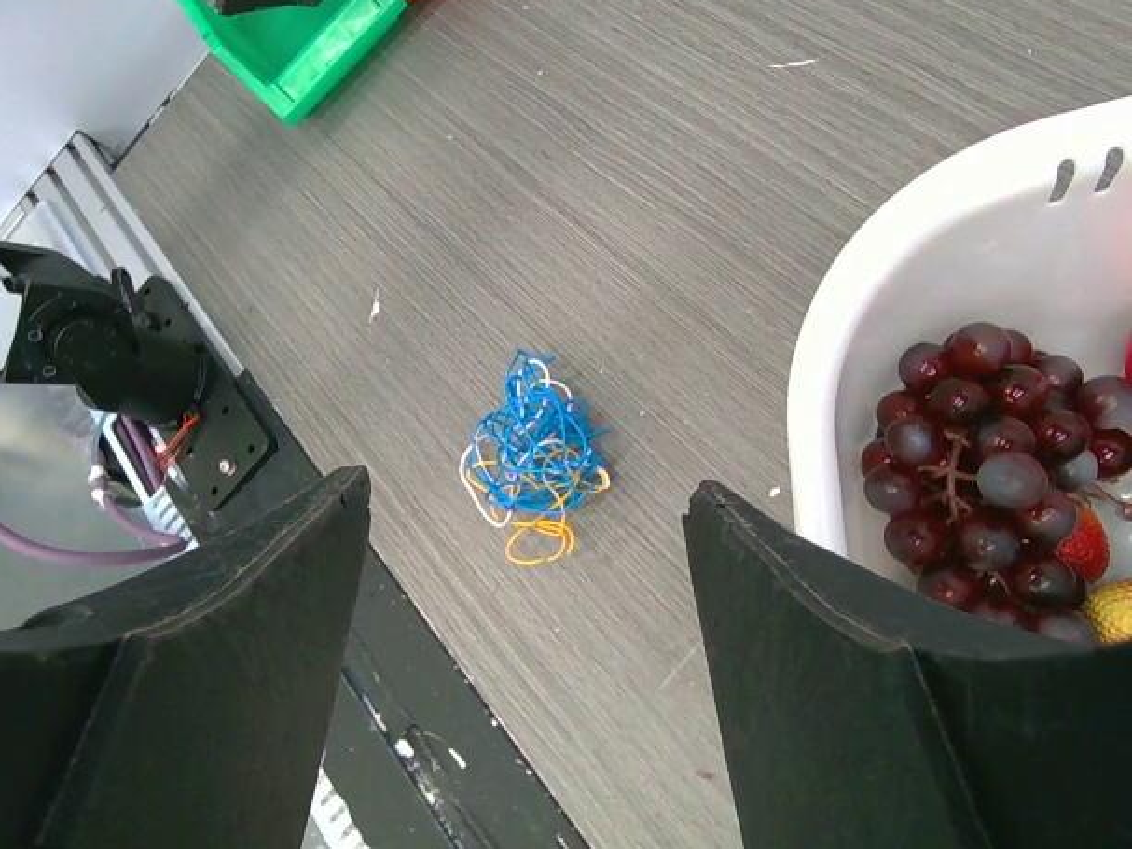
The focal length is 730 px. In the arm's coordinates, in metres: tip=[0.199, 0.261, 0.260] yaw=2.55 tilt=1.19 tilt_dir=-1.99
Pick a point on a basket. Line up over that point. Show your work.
Basket: pixel (1009, 236)
Spot straight below the gripper: (724, 563)
Offset right in the picture ≈ 0.120 m
Offset up in the picture ≈ 0.096 m
Picture right, in the arm's axes = (cos(yaw), sin(yaw)) = (cos(2.55), sin(2.55)) = (-0.830, 0.558)
Picture up, in the arm's axes = (-sin(yaw), cos(yaw)) = (-0.558, -0.830)
Move = offset right · picture right + offset up · picture up = 0.120 · (-0.830, 0.558) + 0.096 · (-0.558, -0.830) = (-0.153, -0.013) m
New position = tip + move = (0.199, 0.261) + (-0.153, -0.013) = (0.046, 0.248) m
Distance to move = √((-0.153)² + (-0.013)²) = 0.154 m
Lined up to begin with (within 0.02 m)? 0.154 ≥ 0.02, so no
